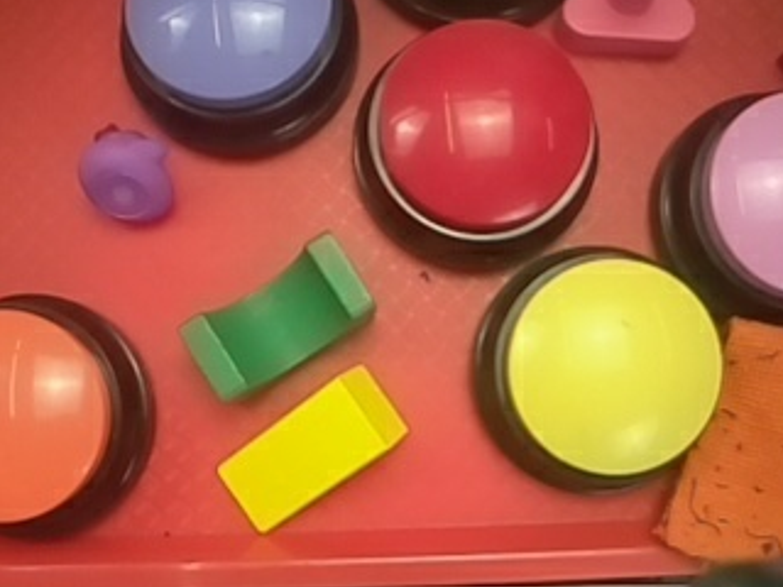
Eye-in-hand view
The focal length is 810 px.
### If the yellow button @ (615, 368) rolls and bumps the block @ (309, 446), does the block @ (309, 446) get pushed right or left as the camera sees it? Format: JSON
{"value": "left"}

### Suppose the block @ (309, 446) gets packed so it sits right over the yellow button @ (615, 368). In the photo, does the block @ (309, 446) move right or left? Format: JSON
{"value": "right"}

